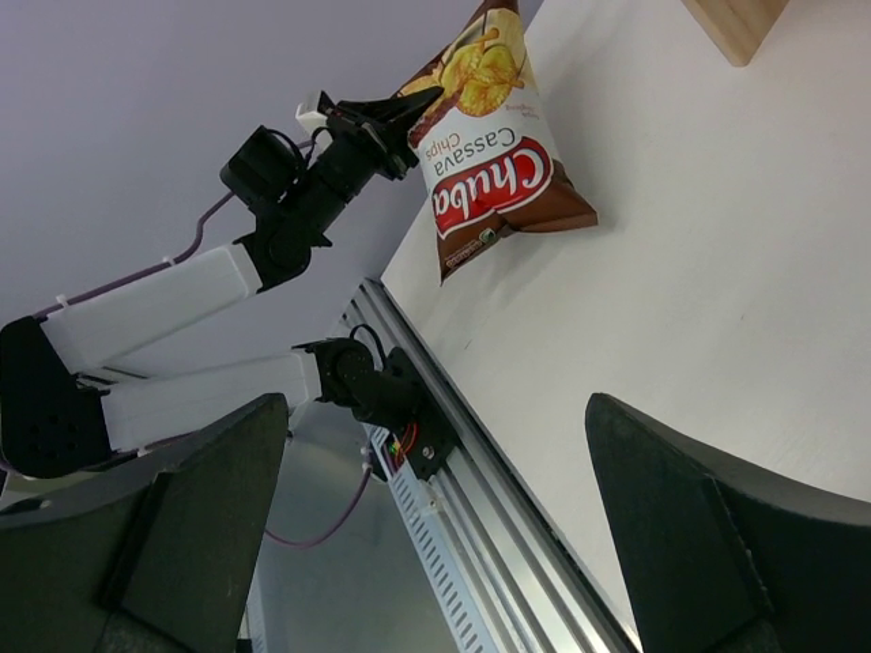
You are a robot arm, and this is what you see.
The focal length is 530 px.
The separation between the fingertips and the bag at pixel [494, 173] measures 0.376 meters.
